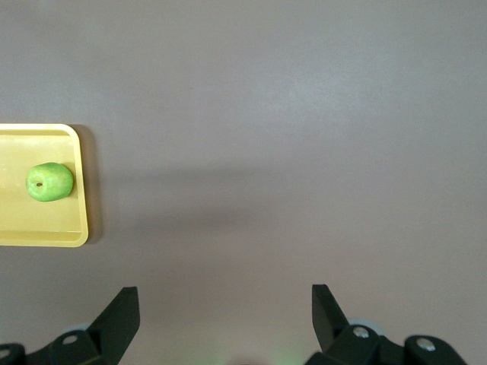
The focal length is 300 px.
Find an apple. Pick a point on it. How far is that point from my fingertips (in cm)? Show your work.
Where the fingertips would meet: at (225, 290), depth ~ 16.4 cm
Apple: at (50, 182), depth ~ 56.6 cm
Ahead = object depth - fingertip depth = 56.6 - 16.4 = 40.2 cm
Right of the fingertips ~ -36.7 cm
Down from the fingertips ~ -6.3 cm
Total distance = sqrt(ahead**2 + right**2 + down**2) = sqrt(40.2**2 + (-36.7)**2 + (-6.3)**2) = 54.8 cm
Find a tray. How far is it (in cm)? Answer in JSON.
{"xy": [46, 230], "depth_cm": 66.1}
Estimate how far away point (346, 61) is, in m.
0.56
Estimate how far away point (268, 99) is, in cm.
57.9
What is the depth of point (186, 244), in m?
0.65
